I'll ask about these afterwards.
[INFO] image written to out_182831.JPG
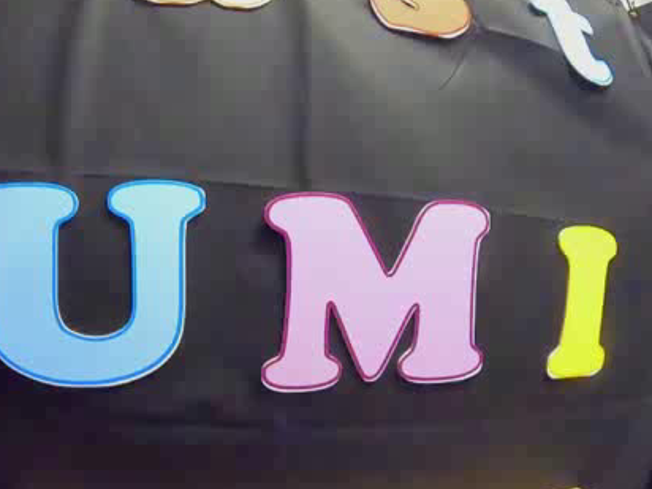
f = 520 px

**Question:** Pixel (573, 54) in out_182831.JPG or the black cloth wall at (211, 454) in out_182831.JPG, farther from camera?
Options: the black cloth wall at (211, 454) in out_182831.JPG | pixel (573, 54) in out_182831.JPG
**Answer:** pixel (573, 54) in out_182831.JPG

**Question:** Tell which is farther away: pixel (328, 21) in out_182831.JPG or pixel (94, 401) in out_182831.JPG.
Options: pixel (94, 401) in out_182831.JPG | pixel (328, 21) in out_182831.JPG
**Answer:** pixel (328, 21) in out_182831.JPG

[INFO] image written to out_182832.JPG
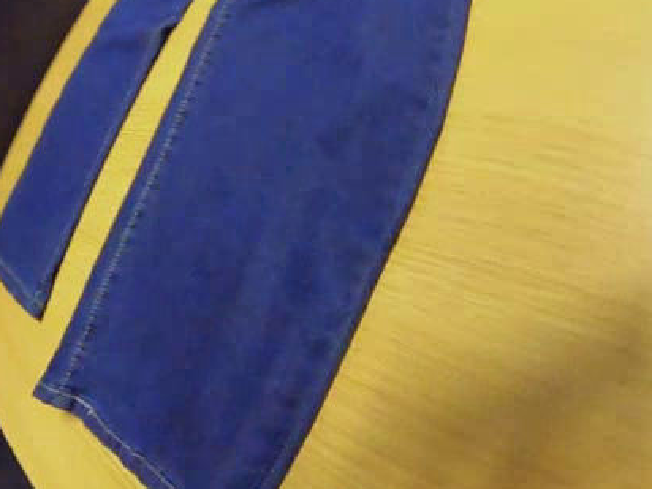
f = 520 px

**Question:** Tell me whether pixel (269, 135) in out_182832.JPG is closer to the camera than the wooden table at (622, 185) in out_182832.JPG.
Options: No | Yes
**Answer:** No

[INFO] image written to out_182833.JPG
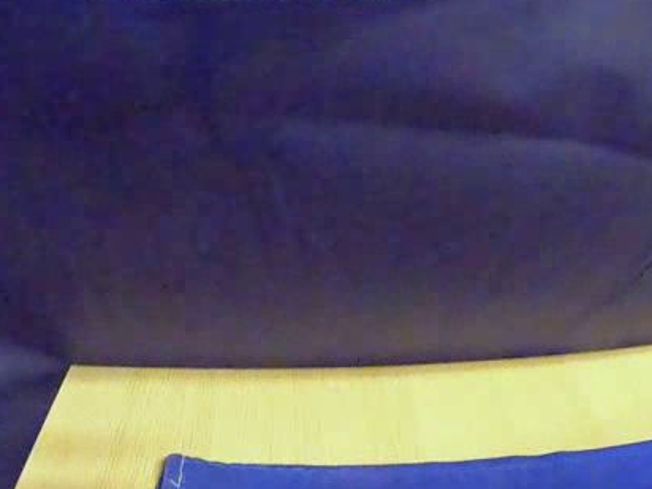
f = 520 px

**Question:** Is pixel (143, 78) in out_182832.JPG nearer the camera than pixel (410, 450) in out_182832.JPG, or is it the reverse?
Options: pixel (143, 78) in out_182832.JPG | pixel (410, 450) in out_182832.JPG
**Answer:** pixel (410, 450) in out_182832.JPG

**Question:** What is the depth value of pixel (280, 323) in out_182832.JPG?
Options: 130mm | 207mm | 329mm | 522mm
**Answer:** 207mm

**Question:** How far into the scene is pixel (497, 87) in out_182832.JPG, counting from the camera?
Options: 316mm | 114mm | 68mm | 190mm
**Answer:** 190mm

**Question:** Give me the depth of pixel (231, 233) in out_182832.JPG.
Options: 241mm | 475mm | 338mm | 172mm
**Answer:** 241mm

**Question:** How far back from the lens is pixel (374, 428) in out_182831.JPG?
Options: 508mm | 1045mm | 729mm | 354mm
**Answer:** 729mm

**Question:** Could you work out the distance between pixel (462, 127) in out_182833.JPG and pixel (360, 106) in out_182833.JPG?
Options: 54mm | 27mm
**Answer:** 54mm

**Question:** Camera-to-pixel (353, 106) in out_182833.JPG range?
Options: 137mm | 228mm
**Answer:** 228mm

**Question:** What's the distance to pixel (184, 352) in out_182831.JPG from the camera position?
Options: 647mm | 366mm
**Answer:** 647mm

